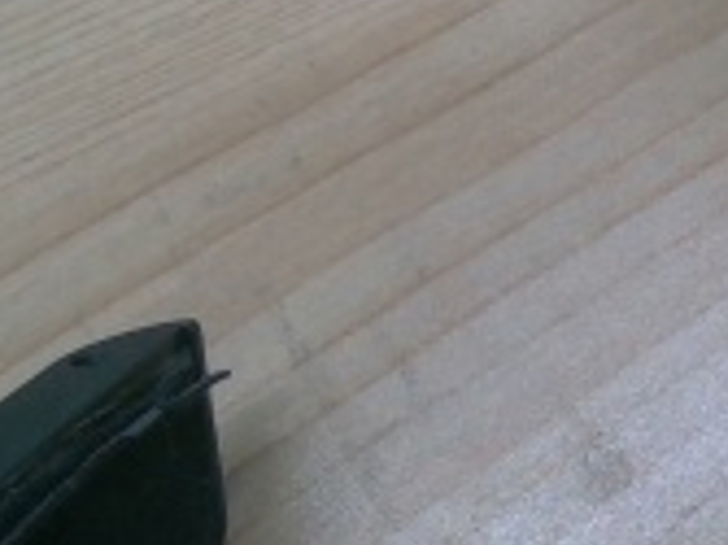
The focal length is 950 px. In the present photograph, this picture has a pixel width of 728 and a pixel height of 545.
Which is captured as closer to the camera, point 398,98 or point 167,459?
point 167,459

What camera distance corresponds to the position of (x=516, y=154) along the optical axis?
118 mm

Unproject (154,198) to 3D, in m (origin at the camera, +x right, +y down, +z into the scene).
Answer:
(-0.025, -0.009, 0.125)

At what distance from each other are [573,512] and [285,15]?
0.258 ft

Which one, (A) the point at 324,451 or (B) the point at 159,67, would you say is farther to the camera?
(B) the point at 159,67

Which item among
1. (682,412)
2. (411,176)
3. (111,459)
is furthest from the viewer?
(411,176)

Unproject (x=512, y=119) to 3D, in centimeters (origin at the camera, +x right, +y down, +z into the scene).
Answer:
(1.9, -1.9, 12.0)

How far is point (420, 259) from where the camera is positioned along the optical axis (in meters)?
0.114

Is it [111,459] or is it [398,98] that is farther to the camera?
[398,98]

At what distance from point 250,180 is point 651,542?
6.6 cm

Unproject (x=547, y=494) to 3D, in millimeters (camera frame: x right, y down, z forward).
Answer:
(19, 23, 97)

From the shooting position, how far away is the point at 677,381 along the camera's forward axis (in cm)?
10.0

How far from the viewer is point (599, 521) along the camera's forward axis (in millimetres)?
95

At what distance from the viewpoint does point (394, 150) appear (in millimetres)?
122

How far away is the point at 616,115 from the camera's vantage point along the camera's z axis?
117 mm

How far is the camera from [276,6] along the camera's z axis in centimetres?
13.7

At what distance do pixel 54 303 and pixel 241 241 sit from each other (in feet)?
0.074

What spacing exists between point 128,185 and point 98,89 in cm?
1.7

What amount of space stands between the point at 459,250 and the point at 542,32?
3.5 cm

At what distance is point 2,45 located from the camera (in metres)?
0.142

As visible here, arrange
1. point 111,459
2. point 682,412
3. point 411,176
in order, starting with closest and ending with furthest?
1. point 111,459
2. point 682,412
3. point 411,176

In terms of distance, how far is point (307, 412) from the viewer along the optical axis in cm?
10.8
